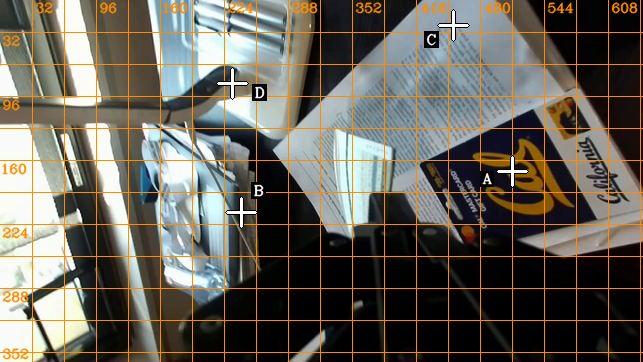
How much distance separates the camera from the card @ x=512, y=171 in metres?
0.290 metres

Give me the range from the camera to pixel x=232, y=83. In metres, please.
0.422 metres

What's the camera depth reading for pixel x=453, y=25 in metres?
0.280 metres

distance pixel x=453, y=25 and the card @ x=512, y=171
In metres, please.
0.122 metres

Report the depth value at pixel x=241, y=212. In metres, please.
0.515 metres

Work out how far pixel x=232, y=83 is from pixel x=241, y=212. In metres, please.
0.181 metres

